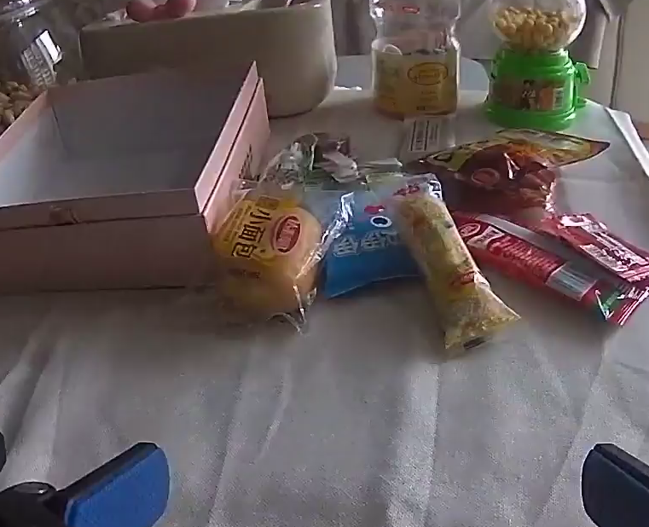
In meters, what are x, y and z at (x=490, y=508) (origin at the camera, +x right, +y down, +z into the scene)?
(0.067, 0.099, 0.239)

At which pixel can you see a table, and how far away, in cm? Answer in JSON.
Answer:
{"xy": [366, 447], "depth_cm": 27.3}

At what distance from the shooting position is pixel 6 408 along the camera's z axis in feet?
1.007

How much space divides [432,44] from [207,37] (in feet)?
0.630

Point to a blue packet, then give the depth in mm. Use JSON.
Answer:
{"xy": [366, 242], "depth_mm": 377}

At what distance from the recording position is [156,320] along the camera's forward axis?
1.173 feet

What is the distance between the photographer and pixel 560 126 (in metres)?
0.517

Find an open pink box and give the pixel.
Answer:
(110, 182)

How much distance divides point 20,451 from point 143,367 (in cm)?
8.1

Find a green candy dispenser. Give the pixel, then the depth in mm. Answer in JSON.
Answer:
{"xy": [536, 50], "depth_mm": 497}

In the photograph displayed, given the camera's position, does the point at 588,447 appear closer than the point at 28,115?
Yes

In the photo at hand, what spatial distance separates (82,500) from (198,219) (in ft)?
0.878

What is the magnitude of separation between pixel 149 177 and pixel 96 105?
0.301 ft

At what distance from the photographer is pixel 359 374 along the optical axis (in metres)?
0.311

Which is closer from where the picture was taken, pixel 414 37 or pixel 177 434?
pixel 177 434

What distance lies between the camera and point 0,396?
31.5 centimetres

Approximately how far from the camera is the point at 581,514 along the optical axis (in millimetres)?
231

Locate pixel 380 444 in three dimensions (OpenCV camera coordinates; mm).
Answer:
(24, 80, 273)

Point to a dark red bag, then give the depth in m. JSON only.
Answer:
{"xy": [507, 174], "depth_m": 0.400}

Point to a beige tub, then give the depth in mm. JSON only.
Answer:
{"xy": [229, 50], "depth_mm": 523}

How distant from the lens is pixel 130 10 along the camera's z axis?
0.519 m

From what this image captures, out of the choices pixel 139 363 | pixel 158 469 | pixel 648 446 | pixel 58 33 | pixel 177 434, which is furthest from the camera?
pixel 58 33

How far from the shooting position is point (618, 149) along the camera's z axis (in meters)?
0.479
